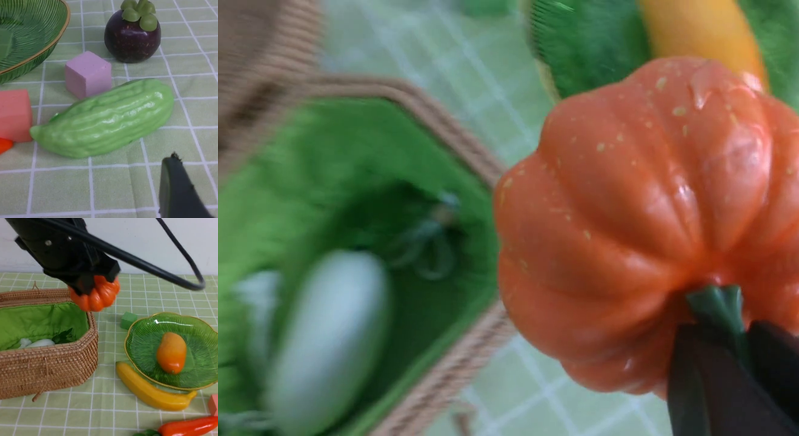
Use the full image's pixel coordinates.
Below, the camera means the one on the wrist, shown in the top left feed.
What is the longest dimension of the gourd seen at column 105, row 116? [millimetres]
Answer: 121 millimetres.
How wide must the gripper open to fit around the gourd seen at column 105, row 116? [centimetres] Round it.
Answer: 5 centimetres.
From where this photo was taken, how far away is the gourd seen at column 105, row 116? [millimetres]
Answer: 246 millimetres.
